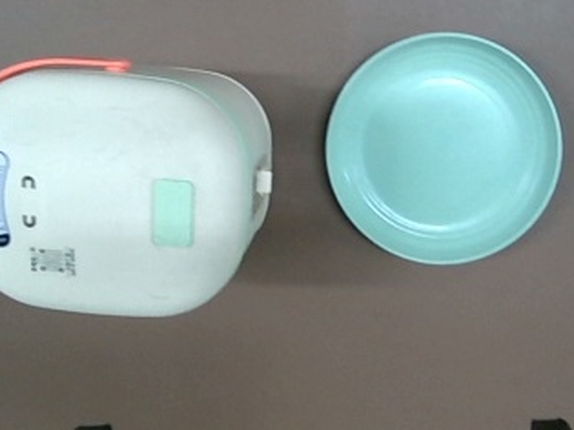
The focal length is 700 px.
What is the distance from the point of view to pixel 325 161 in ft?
2.060

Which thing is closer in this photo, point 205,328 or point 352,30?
point 352,30

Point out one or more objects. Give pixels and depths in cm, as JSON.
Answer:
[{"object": "button", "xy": [175, 214], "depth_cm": 46.3}]

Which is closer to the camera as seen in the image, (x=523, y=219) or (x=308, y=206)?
(x=523, y=219)

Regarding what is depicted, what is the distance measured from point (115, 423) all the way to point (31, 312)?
0.136 m

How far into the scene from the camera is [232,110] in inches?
19.59

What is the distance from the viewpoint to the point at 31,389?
28.76 inches

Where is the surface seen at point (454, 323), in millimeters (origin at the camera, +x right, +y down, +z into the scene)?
(157, 101, 648)

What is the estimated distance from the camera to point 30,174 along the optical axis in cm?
46.9

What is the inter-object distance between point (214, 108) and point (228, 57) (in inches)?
6.55

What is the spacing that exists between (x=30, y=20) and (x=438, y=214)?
1.303 ft

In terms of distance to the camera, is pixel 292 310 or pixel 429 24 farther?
pixel 292 310

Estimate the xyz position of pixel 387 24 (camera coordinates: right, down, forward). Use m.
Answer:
(0.086, -0.163, 0.588)

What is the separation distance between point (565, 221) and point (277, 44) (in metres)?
0.300

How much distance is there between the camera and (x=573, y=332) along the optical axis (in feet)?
2.076

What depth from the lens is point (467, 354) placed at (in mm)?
654

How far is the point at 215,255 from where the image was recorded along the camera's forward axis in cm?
47.4

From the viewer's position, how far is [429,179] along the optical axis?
61.0 centimetres
